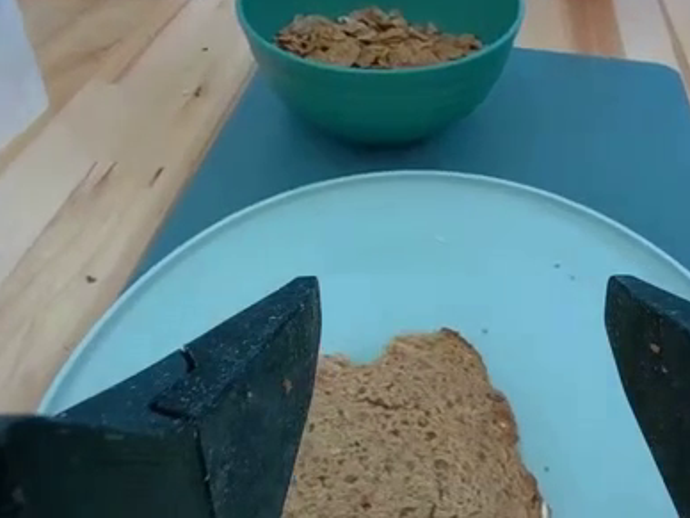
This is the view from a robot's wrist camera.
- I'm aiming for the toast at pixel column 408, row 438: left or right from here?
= left
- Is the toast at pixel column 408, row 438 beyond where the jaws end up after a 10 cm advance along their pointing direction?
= No
